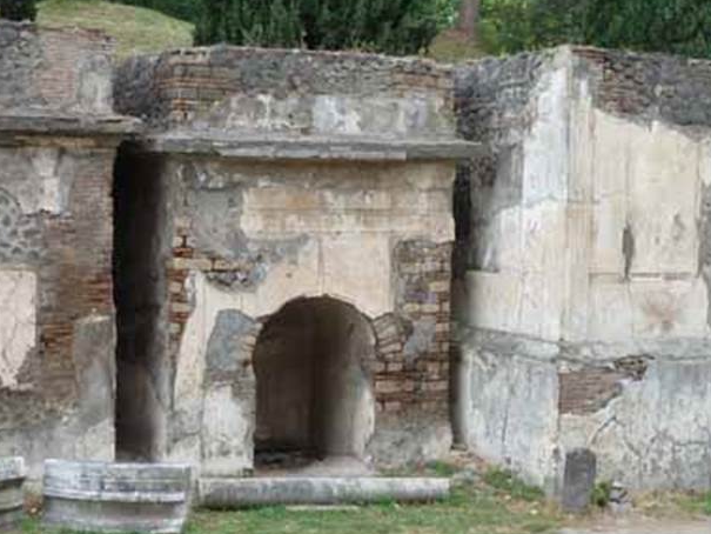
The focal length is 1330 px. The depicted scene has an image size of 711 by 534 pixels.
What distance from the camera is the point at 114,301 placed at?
41.3ft

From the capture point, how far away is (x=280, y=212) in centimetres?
1179

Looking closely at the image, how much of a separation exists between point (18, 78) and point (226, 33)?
9699 mm

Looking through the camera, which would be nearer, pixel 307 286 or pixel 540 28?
pixel 307 286

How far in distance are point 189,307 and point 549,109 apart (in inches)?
142

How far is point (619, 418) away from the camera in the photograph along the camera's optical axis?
11.8 metres

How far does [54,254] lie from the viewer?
11.0 meters

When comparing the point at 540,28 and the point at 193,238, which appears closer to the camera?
the point at 193,238

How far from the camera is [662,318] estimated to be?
1204 centimetres

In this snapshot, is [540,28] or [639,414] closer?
[639,414]

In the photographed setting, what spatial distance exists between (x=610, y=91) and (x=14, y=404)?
19.0ft

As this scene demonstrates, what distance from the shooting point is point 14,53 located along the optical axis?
428 inches

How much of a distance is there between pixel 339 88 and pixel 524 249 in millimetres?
2232

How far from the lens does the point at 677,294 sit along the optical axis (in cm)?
1209

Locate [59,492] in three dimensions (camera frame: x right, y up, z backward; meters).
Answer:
(-2.27, -1.72, -10.08)

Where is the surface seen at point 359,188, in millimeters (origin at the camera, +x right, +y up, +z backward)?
(31, 711, -12064)

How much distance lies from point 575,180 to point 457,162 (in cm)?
167

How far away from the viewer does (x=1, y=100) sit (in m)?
10.8

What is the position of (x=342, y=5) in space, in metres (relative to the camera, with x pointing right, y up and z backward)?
(-0.19, 3.92, -19.84)

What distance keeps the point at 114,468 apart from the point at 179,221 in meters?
2.39

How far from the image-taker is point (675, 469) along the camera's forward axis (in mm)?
12022
